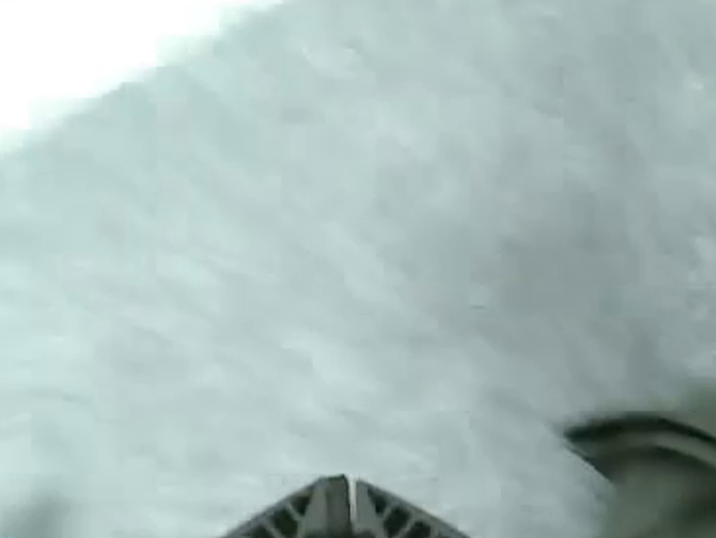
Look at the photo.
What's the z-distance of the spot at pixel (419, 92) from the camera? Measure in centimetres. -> The depth is 29.4 centimetres.
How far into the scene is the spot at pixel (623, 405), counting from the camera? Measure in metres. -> The spot at pixel (623, 405) sits about 0.248 metres away.
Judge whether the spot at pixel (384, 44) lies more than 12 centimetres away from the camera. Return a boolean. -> True
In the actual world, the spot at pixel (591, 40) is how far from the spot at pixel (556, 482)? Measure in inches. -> My estimate is 5.5 inches.
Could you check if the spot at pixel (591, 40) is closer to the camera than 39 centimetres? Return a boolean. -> True
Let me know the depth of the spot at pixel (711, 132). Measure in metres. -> About 0.266 metres from the camera.
